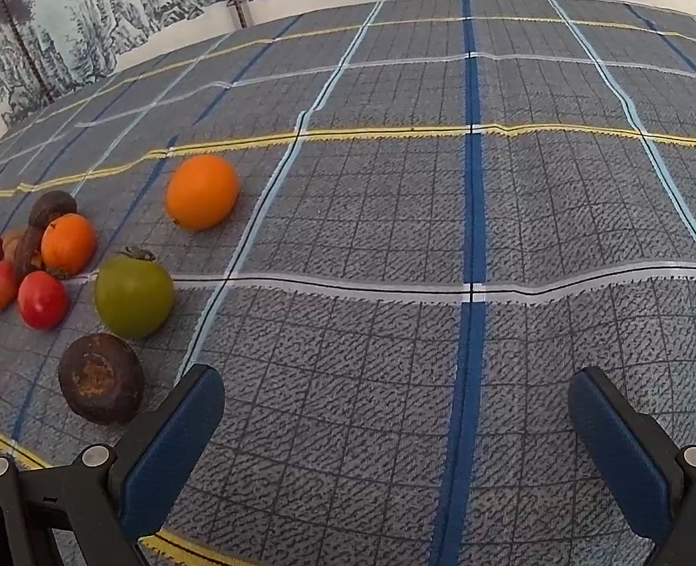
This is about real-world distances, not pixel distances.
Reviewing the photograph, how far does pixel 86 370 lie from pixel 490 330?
16.5 cm

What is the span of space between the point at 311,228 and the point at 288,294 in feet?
0.127

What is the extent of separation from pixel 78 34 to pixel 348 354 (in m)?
0.823

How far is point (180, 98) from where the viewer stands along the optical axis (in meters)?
0.358

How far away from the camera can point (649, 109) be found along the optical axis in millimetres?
193

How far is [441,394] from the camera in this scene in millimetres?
138

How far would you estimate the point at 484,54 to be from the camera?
269 mm

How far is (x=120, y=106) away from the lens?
1.360 ft

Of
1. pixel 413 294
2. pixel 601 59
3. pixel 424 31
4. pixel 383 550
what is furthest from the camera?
pixel 424 31

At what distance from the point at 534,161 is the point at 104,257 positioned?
266mm

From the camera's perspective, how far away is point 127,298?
0.158 meters

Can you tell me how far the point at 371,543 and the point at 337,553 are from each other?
0.012 m

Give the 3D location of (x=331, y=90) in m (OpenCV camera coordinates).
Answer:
(-0.015, -0.142, 0.282)

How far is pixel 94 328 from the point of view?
201 mm

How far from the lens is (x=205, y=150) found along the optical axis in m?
0.276

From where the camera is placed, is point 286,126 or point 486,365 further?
point 286,126

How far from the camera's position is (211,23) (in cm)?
57.0

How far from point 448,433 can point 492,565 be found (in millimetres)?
48

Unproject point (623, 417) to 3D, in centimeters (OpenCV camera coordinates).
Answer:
(6.2, 3.3, 7.5)

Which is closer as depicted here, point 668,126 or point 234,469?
point 234,469

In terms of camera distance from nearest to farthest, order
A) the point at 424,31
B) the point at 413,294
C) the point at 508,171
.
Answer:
the point at 413,294 < the point at 508,171 < the point at 424,31

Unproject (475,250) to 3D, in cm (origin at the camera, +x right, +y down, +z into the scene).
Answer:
(5.4, -1.4, 16.8)

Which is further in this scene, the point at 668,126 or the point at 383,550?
the point at 668,126
